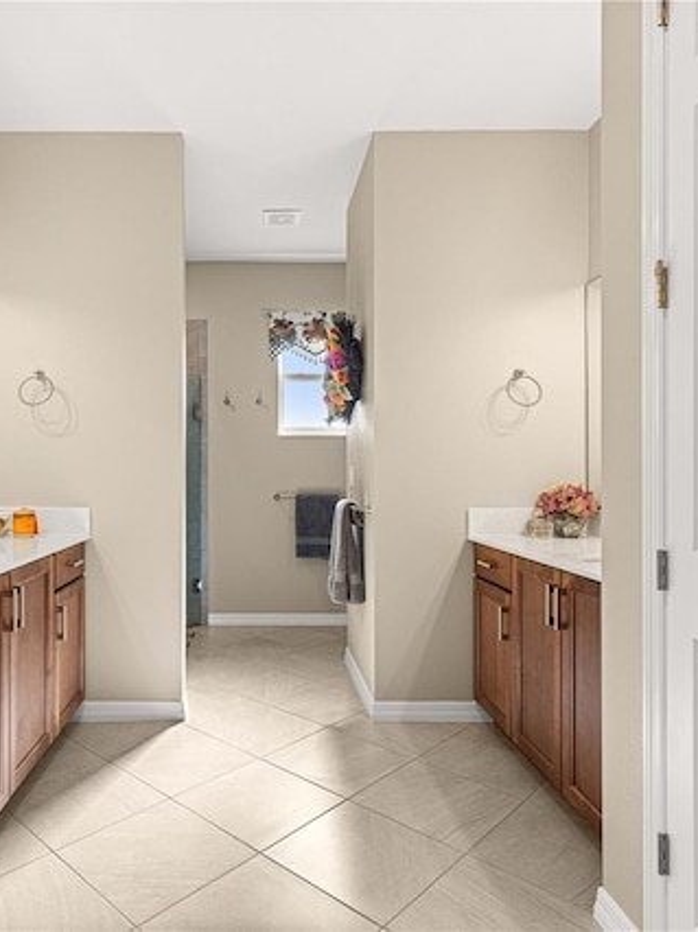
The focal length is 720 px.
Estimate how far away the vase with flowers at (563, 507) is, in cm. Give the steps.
Edges: (533, 507), (601, 507)
Physical span ≈ 29.6 cm
Span in pixels = 601 - 533 = 68 px
Distance from the camera = focal length * physical span / span in pixels = 720 * 29.6 / 68 = 313.4 cm
